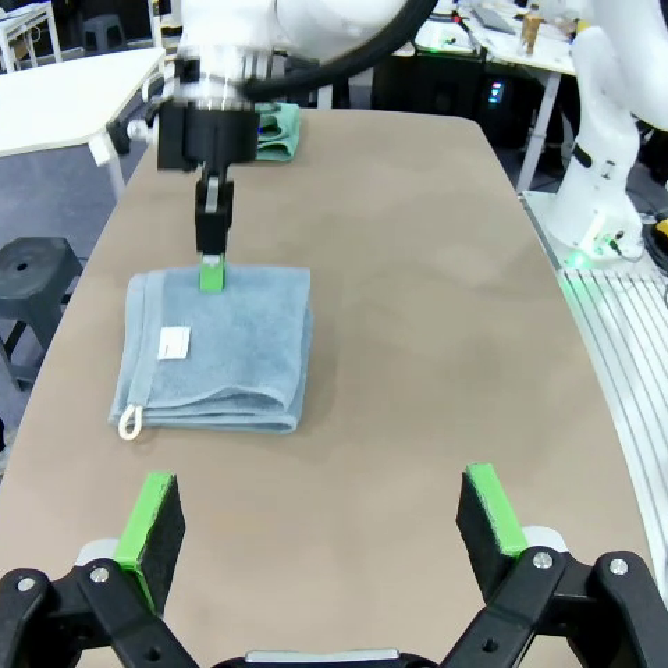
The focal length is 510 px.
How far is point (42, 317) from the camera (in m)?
1.28
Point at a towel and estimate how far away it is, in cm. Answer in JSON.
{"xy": [235, 375], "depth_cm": 45.4}
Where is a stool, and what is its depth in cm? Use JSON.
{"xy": [103, 31], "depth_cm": 295.9}
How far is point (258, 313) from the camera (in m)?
0.49
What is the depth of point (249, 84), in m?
0.38
